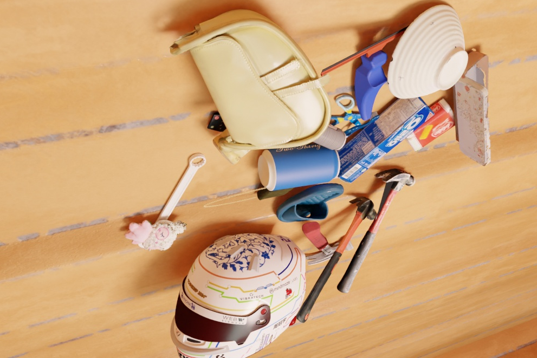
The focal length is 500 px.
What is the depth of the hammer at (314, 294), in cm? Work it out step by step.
Opposite edges: (363, 197), (305, 321)
True size across the line of sight: about 32.4 cm
Apparent size = sqrt((363 - 305)^2 + (321 - 197)^2) = 137 px
Distance from the camera = focal length * true size / apparent size = 500 * 32.4 / 137 = 118.2 cm
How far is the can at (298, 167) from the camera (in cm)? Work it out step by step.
Opposite edges: (258, 172), (340, 162)
True size across the line of sight: about 16.0 cm
Apparent size = sqrt((340 - 258)^2 + (172 - 162)^2) = 83 px
Distance from the camera = focal length * true size / apparent size = 500 * 16.0 / 83 = 96.4 cm
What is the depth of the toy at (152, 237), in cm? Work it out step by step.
Opposite edges: (128, 228), (186, 228)
True size across the line of sight: about 11.3 cm
Apparent size = 186 - 128 = 58 px
Distance from the camera = focal length * true size / apparent size = 500 * 11.3 / 58 = 97.4 cm
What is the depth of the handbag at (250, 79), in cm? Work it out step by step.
Opposite edges: (233, 10), (304, 144)
True size across the line of sight: about 22.3 cm
Apparent size = sqrt((304 - 233)^2 + (144 - 10)^2) = 152 px
Distance from the camera = focal length * true size / apparent size = 500 * 22.3 / 152 = 73.4 cm
